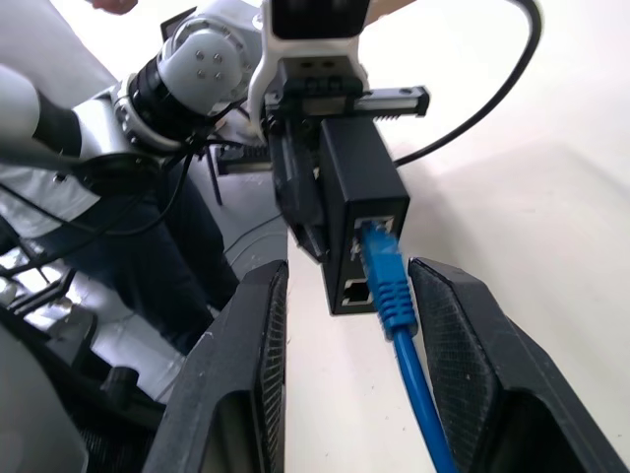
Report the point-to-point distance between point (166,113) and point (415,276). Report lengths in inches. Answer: roughly 8.8 inches
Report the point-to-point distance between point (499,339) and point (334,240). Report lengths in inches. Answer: roughly 2.8 inches
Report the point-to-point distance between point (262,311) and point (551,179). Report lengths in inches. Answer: roughly 9.7 inches
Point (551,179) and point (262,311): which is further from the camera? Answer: point (551,179)
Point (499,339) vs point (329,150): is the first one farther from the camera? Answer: no
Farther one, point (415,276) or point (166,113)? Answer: point (166,113)
